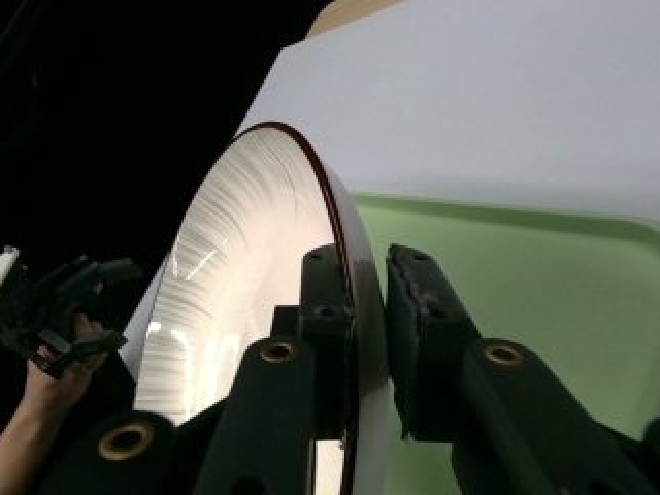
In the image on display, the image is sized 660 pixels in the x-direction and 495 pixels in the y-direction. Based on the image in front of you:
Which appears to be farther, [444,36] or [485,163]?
[444,36]

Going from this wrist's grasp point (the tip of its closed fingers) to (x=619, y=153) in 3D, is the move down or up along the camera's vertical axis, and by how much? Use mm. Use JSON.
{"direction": "up", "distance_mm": 54}

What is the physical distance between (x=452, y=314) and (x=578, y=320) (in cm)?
16.3

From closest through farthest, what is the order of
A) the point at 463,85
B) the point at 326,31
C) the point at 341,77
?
1. the point at 463,85
2. the point at 341,77
3. the point at 326,31

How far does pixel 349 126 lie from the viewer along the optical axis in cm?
42.4

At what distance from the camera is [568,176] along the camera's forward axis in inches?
9.61

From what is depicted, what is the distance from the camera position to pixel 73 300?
0.45 meters

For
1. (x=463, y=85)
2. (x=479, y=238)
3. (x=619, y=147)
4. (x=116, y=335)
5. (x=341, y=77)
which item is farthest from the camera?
(x=341, y=77)

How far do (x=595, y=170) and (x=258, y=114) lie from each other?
463mm

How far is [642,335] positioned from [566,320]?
3.0 centimetres

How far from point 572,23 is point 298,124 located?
29.1 centimetres

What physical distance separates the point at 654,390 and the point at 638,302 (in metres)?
0.04

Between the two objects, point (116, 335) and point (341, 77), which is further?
point (341, 77)

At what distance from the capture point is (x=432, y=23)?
1.300 ft

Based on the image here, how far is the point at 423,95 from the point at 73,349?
0.38m

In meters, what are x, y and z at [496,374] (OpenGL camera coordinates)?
(0.023, -0.018, -0.064)

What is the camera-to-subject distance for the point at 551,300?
220 millimetres

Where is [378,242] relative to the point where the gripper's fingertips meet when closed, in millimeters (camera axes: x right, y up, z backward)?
(29, 10, -213)

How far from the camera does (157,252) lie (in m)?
1.06

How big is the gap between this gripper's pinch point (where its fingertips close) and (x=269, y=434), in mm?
62

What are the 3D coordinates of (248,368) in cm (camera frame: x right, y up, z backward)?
(-1.2, -1.8, -6.6)

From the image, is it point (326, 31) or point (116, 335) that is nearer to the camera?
point (116, 335)

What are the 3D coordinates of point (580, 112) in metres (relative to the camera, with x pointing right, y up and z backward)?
(0.141, 0.076, -0.255)

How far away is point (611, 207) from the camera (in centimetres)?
22.1

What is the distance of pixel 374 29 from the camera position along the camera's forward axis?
1.532 ft

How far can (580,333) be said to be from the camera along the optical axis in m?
0.20

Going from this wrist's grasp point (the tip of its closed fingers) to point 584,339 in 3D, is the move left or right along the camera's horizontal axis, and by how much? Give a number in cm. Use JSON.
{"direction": "right", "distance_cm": 10.8}
